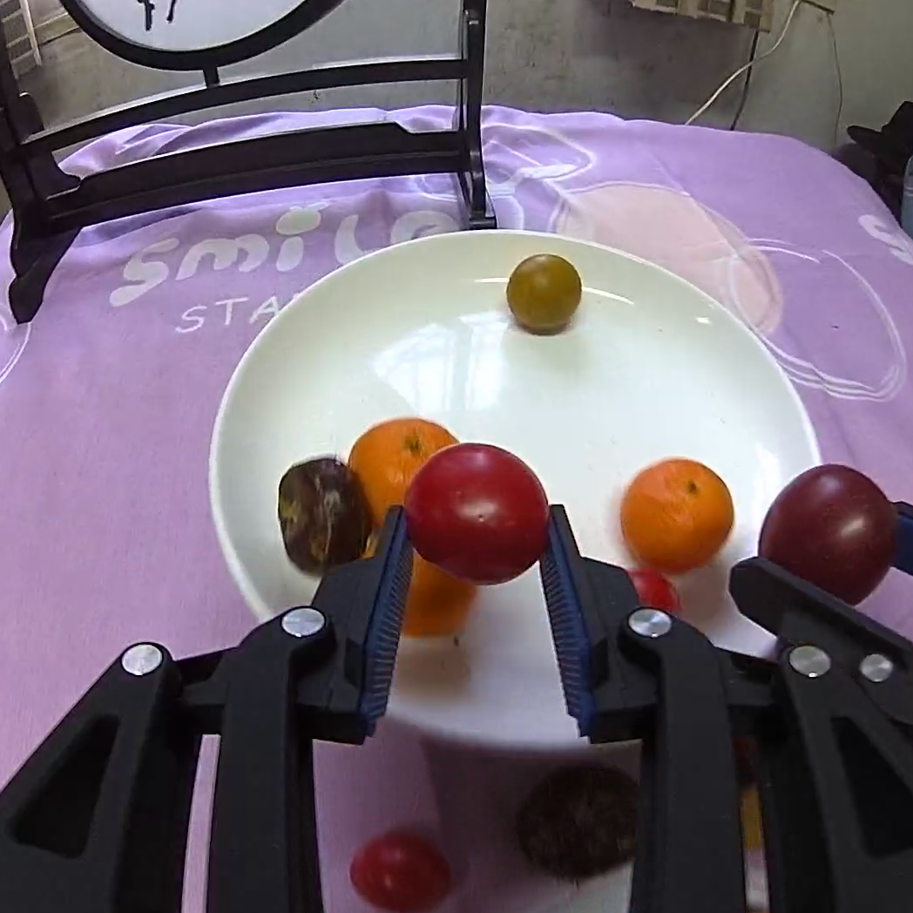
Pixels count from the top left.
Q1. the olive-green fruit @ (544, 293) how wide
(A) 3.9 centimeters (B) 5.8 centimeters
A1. A

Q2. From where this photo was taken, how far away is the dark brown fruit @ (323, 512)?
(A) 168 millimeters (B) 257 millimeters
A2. A

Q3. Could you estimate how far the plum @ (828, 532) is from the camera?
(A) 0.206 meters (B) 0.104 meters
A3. B

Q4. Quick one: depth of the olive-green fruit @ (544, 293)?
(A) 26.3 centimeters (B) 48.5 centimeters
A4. A

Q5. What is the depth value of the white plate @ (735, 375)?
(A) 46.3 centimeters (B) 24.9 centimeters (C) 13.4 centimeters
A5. B

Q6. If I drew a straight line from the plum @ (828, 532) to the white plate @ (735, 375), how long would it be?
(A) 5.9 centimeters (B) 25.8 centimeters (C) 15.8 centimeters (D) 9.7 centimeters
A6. C

